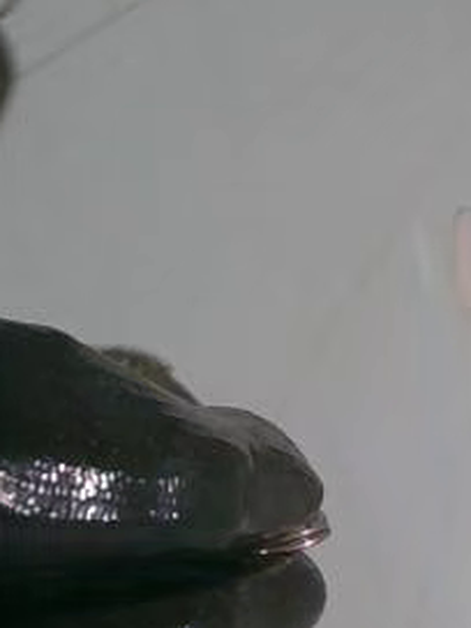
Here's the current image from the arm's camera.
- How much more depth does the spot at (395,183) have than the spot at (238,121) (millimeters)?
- Around 94 millimeters deeper.
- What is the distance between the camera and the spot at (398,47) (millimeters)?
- 379 millimeters, roughly.
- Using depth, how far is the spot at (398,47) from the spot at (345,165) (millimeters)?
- Somewhere around 78 millimeters.
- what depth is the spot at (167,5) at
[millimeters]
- 250 millimeters, roughly.
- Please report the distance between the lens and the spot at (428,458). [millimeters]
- I'd estimate 367 millimeters.
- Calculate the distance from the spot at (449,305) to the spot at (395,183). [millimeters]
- Straight line: 66 millimeters.
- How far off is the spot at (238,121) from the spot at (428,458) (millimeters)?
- 165 millimeters
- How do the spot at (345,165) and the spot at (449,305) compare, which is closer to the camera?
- The spot at (345,165) is nearer the lens.
